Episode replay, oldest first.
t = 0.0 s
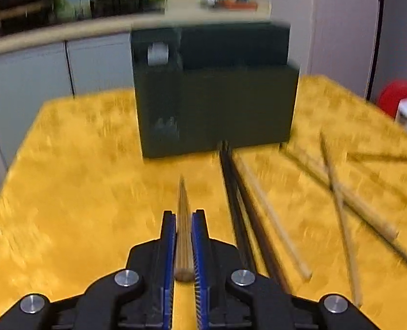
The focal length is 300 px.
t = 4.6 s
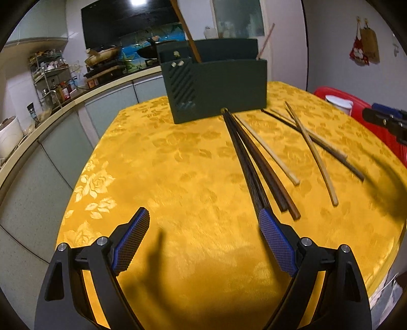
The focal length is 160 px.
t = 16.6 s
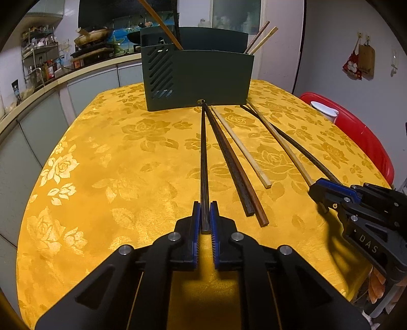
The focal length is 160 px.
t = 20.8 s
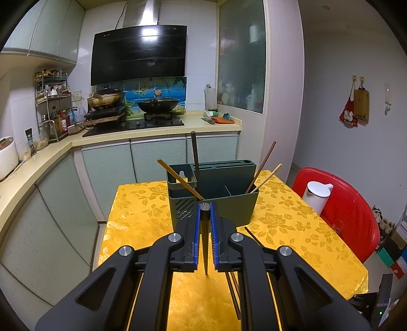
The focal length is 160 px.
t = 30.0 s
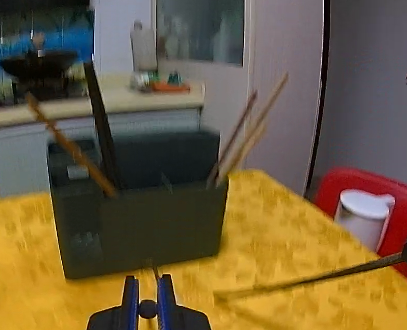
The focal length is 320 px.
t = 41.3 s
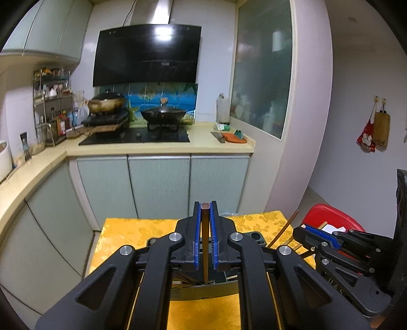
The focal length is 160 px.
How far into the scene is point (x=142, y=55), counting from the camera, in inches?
roughly 35.1 inches
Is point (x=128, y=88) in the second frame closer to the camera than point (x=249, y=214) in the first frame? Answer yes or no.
no
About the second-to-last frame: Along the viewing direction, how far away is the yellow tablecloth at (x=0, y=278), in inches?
roughly 13.0 inches
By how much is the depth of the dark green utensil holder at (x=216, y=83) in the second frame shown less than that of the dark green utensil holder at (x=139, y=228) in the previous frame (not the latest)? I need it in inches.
3.8 inches
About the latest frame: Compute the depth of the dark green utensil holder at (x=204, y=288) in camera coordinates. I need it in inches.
roughly 8.7 inches
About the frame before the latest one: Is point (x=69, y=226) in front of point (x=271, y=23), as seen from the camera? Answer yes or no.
yes
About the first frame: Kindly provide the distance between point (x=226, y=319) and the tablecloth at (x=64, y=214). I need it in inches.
roughly 11.2 inches
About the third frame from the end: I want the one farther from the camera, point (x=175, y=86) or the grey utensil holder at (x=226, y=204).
point (x=175, y=86)
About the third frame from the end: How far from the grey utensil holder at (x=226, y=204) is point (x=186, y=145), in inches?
roughly 29.2 inches
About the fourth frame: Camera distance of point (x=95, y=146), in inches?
roughly 32.8 inches
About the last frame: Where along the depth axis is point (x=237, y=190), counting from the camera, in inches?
roughly 42.8 inches
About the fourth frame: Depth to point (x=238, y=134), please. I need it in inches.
roughly 43.5 inches
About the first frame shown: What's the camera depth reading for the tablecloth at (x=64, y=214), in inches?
roughly 11.8 inches
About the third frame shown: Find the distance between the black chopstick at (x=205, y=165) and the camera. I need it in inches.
roughly 6.7 inches
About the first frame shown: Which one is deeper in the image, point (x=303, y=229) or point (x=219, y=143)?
point (x=219, y=143)
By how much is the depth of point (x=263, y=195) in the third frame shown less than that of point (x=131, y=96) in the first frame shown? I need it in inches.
16.9 inches
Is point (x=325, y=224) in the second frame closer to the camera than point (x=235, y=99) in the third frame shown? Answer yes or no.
yes
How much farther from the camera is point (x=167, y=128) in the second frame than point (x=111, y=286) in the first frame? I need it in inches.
9.0 inches
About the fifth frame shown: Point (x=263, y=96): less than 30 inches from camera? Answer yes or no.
no
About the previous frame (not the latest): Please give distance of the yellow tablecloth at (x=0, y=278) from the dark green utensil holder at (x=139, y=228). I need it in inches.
roughly 7.8 inches
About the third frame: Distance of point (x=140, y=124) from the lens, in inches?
roughly 9.3 inches
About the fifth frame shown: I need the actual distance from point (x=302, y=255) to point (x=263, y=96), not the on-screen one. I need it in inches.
roughly 23.9 inches
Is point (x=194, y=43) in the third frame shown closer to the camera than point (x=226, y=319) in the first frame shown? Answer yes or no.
no
